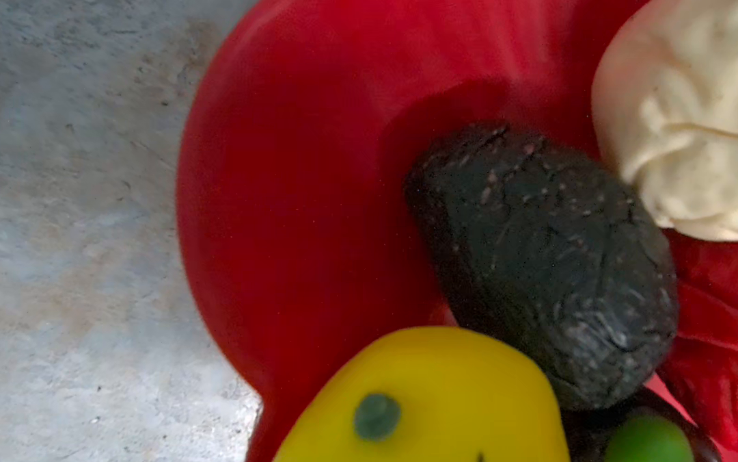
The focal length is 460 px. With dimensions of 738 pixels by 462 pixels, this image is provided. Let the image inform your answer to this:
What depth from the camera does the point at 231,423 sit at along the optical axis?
0.154 m

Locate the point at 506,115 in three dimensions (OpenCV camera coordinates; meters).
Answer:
(0.044, -0.034, 0.143)

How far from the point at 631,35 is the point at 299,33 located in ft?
0.263

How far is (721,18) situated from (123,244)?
6.42 inches

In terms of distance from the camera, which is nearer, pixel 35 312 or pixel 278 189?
pixel 278 189

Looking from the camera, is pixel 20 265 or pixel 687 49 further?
pixel 20 265

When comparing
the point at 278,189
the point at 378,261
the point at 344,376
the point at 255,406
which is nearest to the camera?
the point at 344,376

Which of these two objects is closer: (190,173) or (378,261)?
(190,173)

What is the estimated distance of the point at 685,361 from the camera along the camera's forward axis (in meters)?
0.118

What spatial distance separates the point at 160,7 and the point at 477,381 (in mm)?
127

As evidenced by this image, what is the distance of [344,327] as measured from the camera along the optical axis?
0.385 ft

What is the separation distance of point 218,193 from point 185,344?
72mm

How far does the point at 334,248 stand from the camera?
12.0 cm

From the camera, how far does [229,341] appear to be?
0.098 metres

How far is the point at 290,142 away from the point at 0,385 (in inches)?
4.54

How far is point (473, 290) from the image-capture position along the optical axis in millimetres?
109

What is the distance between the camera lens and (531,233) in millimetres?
102

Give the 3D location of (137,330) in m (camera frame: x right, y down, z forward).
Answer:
(-0.068, 0.028, 0.150)

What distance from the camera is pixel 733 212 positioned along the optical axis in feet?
0.312

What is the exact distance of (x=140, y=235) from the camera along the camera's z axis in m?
0.147

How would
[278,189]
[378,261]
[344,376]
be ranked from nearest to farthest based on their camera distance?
[344,376] → [278,189] → [378,261]

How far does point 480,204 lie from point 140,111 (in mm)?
100

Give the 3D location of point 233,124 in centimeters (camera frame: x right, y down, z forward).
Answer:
(-2.6, -1.9, 9.7)
